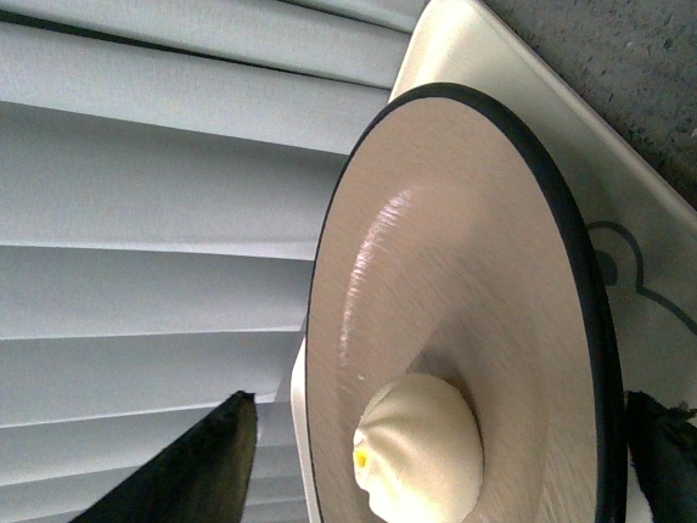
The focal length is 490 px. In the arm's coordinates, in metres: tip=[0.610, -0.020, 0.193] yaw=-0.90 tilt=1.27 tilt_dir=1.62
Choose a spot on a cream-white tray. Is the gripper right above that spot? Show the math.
Cream-white tray: pixel (681, 293)
Going straight down, the gripper lands at: (675, 393)
Offset right in the image ≈ 0.002 m
Offset up in the image ≈ 0.027 m
Image right, in the arm's axes = (cos(yaw), sin(yaw)) = (cos(-0.90), sin(-0.90)) = (0.622, -0.783)
Image up, in the arm's axes = (-sin(yaw), cos(yaw)) = (0.783, 0.622)
Move = offset right · image right + offset up · image up = 0.002 · (0.622, -0.783) + 0.027 · (0.783, 0.622) = (0.022, 0.015) m
New position = tip + move = (0.610, -0.020) + (0.022, 0.015) = (0.632, -0.005) m
Distance to move = √(0.022² + 0.015²) = 0.027 m
Lined up (within 0.02 m)? 0.027 ≥ 0.02, so no
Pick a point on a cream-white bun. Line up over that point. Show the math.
Cream-white bun: pixel (420, 454)
Going straight down, the gripper lands at: (675, 393)
Offset right in the image ≈ -0.058 m
Offset up in the image ≈ -0.026 m
Image right, in the arm's axes = (cos(yaw), sin(yaw)) = (cos(-0.90), sin(-0.90)) = (0.622, -0.783)
Image up, in the arm's axes = (-sin(yaw), cos(yaw)) = (0.783, 0.622)
Move = offset right · image right + offset up · image up = -0.058 · (0.622, -0.783) + (-0.026) · (0.783, 0.622) = (-0.056, 0.029) m
New position = tip + move = (0.610, -0.020) + (-0.056, 0.029) = (0.554, 0.009) m
Distance to move = √((-0.056)² + 0.029²) = 0.063 m
Lined up already (within 0.02 m)? 0.063 ≥ 0.02, so no
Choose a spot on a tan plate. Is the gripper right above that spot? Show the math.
Tan plate: pixel (487, 243)
Going straight down, the gripper lands at: (675, 393)
Offset right in the image ≈ -0.049 m
Offset up in the image ≈ 0.046 m
Image right, in the arm's axes = (cos(yaw), sin(yaw)) = (cos(-0.90), sin(-0.90)) = (0.622, -0.783)
Image up, in the arm's axes = (-sin(yaw), cos(yaw)) = (0.783, 0.622)
Move = offset right · image right + offset up · image up = -0.049 · (0.622, -0.783) + 0.046 · (0.783, 0.622) = (0.006, 0.067) m
New position = tip + move = (0.610, -0.020) + (0.006, 0.067) = (0.616, 0.047) m
Distance to move = √(0.006² + 0.067²) = 0.067 m
Lined up (within 0.02 m)? 0.067 ≥ 0.02, so no
